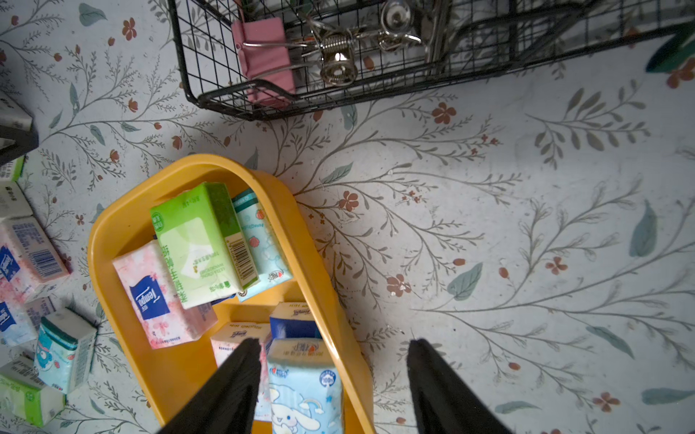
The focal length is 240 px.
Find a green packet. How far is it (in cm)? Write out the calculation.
Pixel: (203, 246)
Opposite edges: (184, 192), (223, 297)
Apparent size = √((223 − 184)² + (297 − 192)²) = 112 px
Real size ≈ 7.3 cm
Depth = focal length × real size ÷ apparent size = 240 × 7.3 ÷ 112 = 15.6 cm
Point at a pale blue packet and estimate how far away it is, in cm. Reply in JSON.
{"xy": [266, 254], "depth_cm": 19.3}
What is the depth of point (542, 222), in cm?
17.5
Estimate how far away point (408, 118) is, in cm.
18.4
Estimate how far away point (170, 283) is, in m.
0.182
